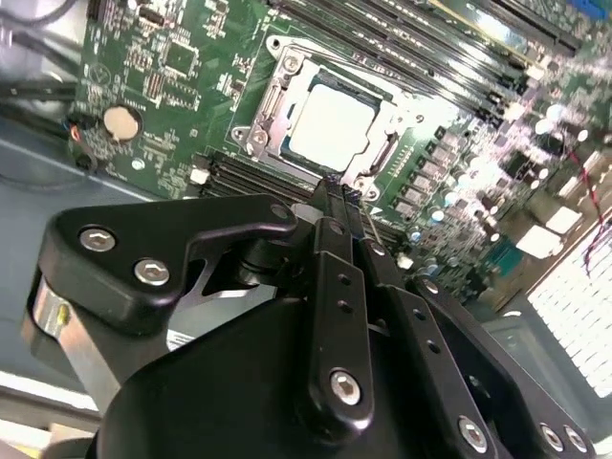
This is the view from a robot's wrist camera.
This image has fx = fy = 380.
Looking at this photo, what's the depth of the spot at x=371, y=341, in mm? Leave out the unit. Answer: 87
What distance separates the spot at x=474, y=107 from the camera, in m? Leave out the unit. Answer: 0.219
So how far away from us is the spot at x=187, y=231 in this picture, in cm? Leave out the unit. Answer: 8.6
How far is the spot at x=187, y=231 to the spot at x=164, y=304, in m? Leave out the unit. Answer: 0.022
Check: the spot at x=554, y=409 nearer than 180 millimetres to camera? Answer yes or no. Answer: yes
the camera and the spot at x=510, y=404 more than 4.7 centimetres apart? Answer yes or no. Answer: yes
